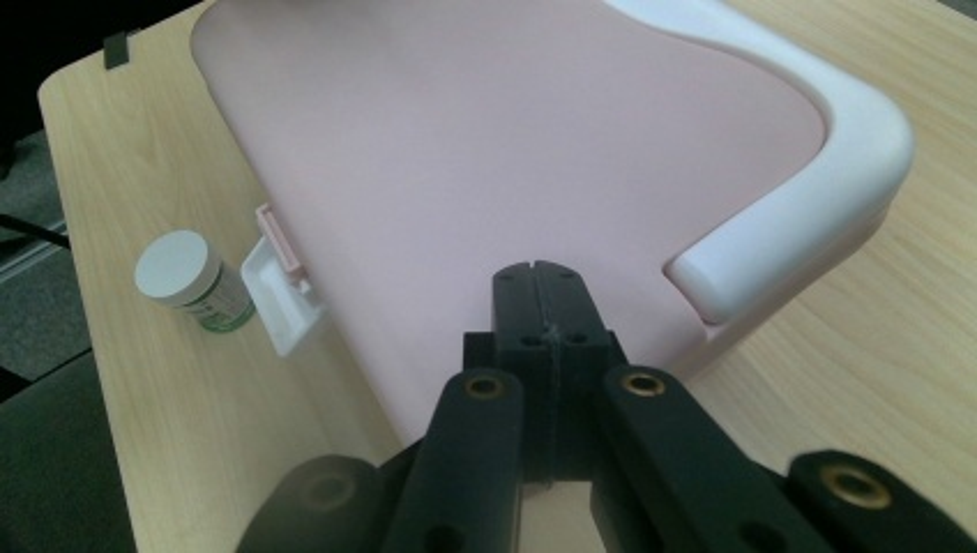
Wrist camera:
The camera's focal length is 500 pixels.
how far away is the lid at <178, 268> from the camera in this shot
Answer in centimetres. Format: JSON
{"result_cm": 26.1}

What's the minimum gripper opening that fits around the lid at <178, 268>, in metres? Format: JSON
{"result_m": 0.037}

